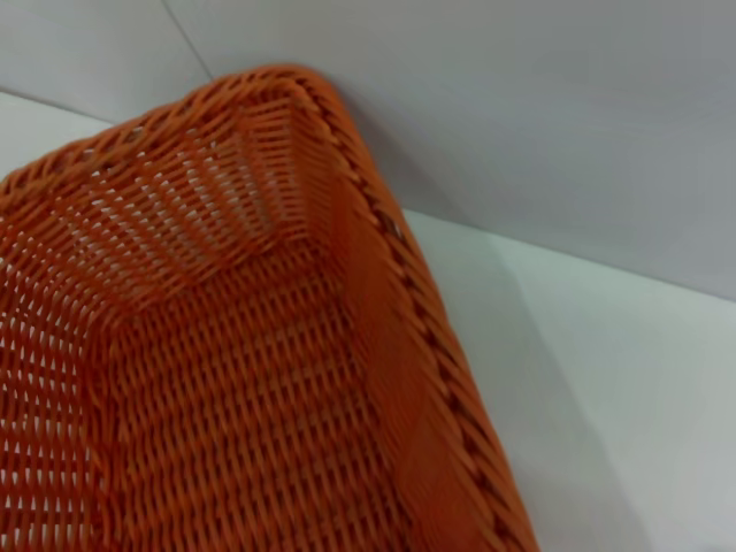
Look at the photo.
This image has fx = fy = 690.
[request] Where in the image can you see the orange basket?
[reply] (230, 358)
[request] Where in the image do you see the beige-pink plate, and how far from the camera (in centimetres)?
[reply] The camera can't see the beige-pink plate from here.
[request] Report the depth value at the surface at (102, 122).
[reply] The camera sees the surface at (102, 122) at a depth of 48.3cm.
[request] depth from camera for the surface at (10, 158)
[reply] Relative to the camera, the surface at (10, 158) sits at a depth of 49.1cm.
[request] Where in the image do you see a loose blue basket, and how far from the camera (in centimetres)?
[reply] I can't spot any loose blue basket.
